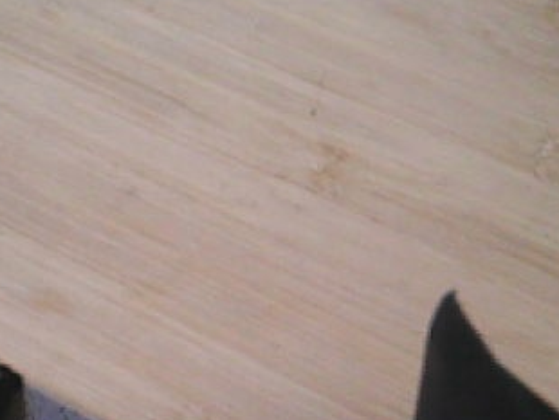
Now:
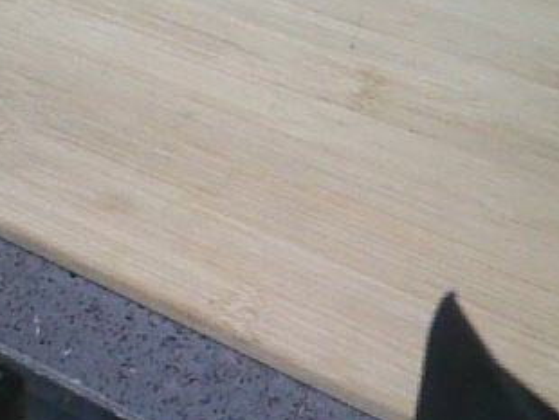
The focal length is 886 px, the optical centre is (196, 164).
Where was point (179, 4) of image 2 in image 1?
[122, 49]
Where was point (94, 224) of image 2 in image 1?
[25, 326]
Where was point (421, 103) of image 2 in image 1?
[385, 186]
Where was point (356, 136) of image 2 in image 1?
[314, 224]
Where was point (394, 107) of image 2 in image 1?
[356, 189]
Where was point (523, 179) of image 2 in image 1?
[491, 283]
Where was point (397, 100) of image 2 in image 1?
[360, 180]
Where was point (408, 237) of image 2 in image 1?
[367, 351]
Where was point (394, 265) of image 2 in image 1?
[351, 386]
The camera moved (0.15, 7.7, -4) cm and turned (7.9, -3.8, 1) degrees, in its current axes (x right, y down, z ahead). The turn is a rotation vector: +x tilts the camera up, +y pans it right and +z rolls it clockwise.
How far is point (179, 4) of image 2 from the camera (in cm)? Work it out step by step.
Same point in image 1: (122, 49)
Lens distortion: small
With the camera's turn undone = (122, 49) rotated by (-7.9, 3.8, -1) degrees = (180, 173)
Disparity in y = 173 - 4 = 169 px
Pixels from centre = 173 - 164 = 9 px
Depth = (focal length × move down - pixels from centre × move ahead) / disparity = (886 × 7.7 - 9 × (-4)) / 169 = (6822.2 - (-36)) / 169 = 6858.2 / 169 = 40.6 cm
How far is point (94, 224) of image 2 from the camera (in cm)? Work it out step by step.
Same point in image 1: (25, 326)
Lens distortion: small
With the camera's turn undone = (25, 326) rotated by (-7.9, 3.8, -1) degrees = (84, 456)
Disparity in y = 456 - 224 = 232 px
Pixels from centre = 456 - 164 = 292 px
Depth = (focal length × move down - pixels from centre × move ahead) / disparity = (886 × 7.7 - 292 × (-4)) / 232 = (6822.2 - (-1168)) / 232 = 7990.2 / 232 = 34.4 cm
